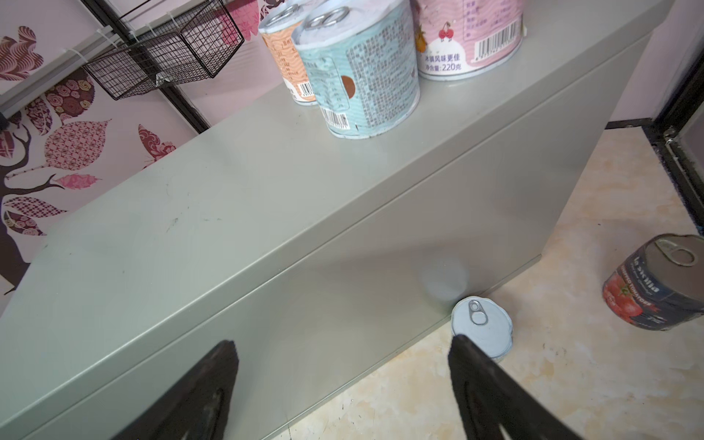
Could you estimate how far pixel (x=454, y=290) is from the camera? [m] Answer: 0.327 m
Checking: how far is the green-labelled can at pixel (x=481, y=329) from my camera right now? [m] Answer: 0.330 m
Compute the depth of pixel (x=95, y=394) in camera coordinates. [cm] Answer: 15.4 cm
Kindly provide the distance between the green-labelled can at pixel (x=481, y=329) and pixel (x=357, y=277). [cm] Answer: 24.1 cm
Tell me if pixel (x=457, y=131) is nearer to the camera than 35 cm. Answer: Yes
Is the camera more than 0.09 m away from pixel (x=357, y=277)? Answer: Yes
